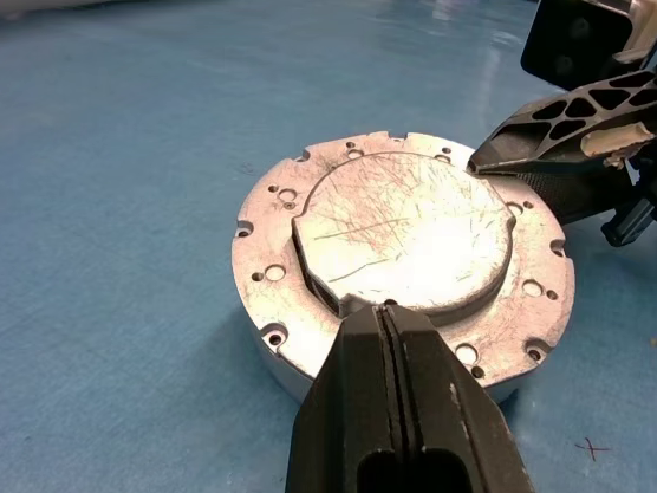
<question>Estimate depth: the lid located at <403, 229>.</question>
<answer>0.126 m</answer>
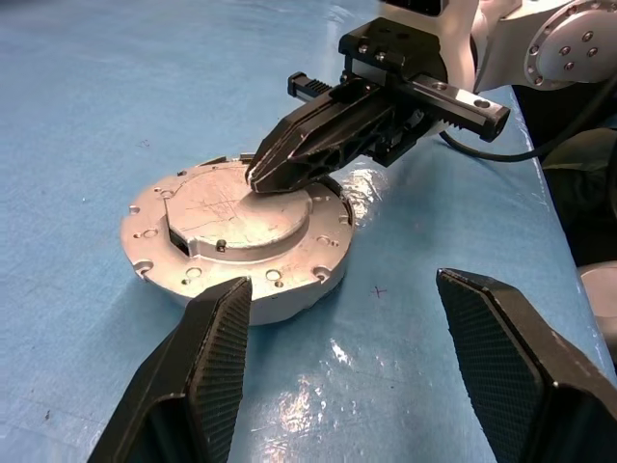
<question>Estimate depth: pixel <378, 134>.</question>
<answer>0.174 m</answer>
